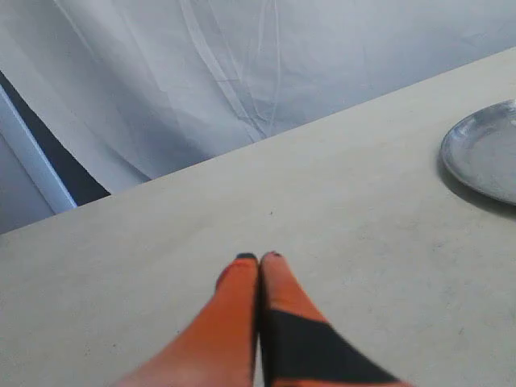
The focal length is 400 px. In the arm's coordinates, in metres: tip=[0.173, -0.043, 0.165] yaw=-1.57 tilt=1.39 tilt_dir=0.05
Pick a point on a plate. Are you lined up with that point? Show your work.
Plate: at (479, 145)
Where the gripper would land, going straight down: below the image
Error right in the image ~ 0.219 m
Error up in the image ~ 0.338 m
Image right, in the arm's axes = (cos(yaw), sin(yaw)) = (cos(-1.57), sin(-1.57)) = (0.001, -1.000)
Image up, in the arm's axes = (-sin(yaw), cos(yaw)) = (1.000, 0.001)
Move = error right * image right + error up * image up = 0.219 * (0.001, -1.000) + 0.338 * (1.000, 0.001) = (0.338, -0.219) m
Goal = tip + move = (0.173, -0.043) + (0.338, -0.219) = (0.511, -0.262) m
Distance to move = sqrt(0.338**2 + (-0.219)**2) = 0.403 m
Lined up (within 0.02 m)? 0.403 >= 0.02, so no
